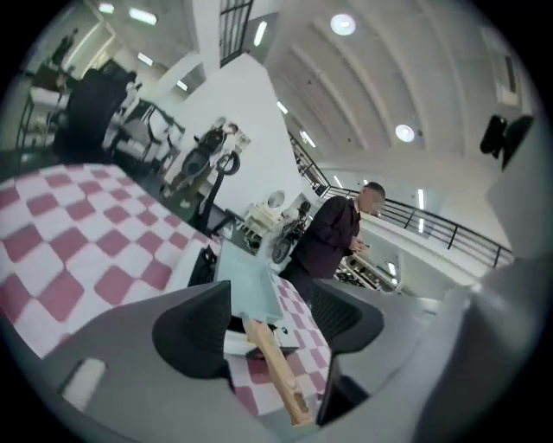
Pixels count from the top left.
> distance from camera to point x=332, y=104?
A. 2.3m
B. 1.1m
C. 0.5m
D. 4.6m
D
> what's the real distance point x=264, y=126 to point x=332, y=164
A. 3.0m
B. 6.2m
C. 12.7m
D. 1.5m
B
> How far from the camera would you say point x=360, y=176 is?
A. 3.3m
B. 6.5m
B
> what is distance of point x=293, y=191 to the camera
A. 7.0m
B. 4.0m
B
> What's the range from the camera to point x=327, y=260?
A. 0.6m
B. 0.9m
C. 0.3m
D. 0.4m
B
